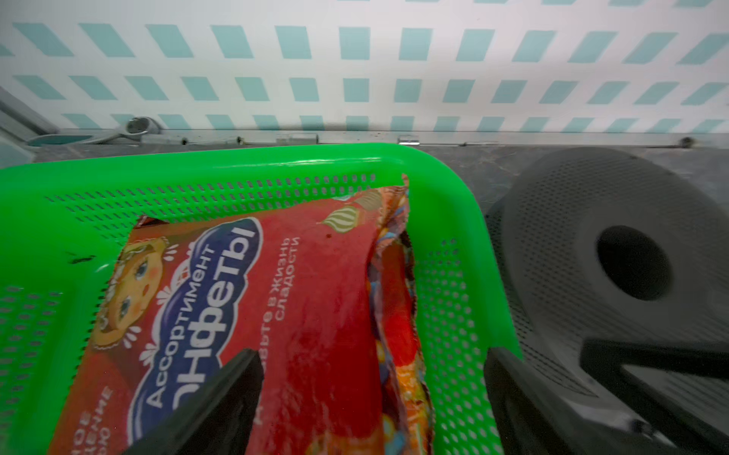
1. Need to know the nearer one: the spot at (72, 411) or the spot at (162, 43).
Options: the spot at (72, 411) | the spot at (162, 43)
the spot at (72, 411)
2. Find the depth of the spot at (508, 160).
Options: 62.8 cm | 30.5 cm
30.5 cm
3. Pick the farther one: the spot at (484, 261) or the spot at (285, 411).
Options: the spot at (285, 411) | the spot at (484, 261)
the spot at (484, 261)
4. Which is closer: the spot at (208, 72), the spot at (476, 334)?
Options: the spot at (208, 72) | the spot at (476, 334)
the spot at (476, 334)
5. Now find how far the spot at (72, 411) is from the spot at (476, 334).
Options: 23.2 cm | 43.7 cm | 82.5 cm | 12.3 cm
23.2 cm
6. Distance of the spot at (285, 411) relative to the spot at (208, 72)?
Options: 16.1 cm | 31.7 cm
31.7 cm
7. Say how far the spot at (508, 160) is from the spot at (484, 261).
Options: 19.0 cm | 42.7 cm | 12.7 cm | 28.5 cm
19.0 cm
